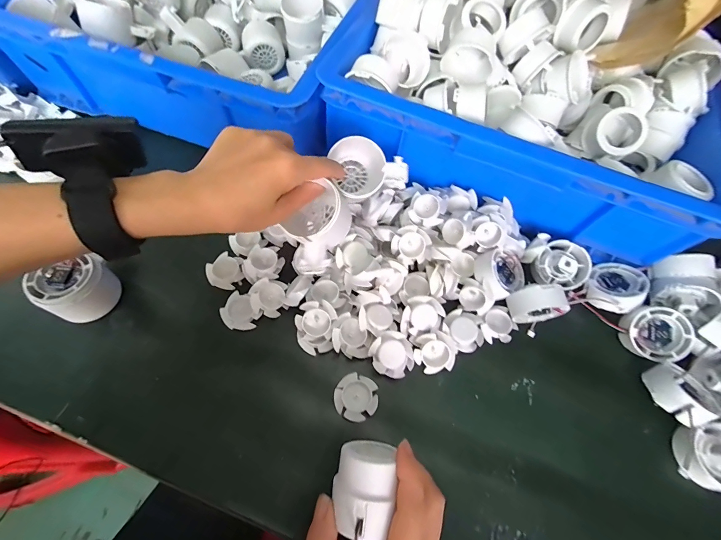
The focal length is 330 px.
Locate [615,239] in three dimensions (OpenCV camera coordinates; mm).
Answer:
(276, -34, 356)

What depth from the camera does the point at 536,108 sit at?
0.370m

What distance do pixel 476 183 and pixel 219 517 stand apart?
0.549m

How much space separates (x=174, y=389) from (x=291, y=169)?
24.0 cm

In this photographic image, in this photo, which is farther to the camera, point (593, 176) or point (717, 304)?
point (717, 304)

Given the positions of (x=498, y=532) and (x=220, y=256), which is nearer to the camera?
(x=498, y=532)

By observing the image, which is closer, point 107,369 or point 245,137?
point 245,137

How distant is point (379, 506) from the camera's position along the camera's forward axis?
0.222 m

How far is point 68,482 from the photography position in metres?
0.775

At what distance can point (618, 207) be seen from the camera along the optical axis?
31.6 centimetres

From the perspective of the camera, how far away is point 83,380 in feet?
1.002

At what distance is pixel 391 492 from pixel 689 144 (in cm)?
46.6

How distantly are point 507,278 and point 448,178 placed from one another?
0.423 ft

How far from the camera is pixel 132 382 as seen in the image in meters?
0.310

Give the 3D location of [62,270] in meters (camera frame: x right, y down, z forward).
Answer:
(-0.275, 0.000, 0.303)

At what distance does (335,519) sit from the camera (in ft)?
0.749

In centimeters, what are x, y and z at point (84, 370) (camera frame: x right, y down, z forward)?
(-26.0, 9.5, 30.9)

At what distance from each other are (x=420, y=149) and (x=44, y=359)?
46.1cm

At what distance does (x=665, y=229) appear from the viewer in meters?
0.322

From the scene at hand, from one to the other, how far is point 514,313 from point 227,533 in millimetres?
470

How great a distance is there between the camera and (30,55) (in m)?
0.408

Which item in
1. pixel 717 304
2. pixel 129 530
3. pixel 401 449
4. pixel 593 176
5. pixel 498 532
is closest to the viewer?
pixel 401 449

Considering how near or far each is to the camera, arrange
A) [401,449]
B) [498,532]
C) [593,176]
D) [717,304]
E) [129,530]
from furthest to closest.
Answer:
[129,530] → [717,304] → [593,176] → [498,532] → [401,449]
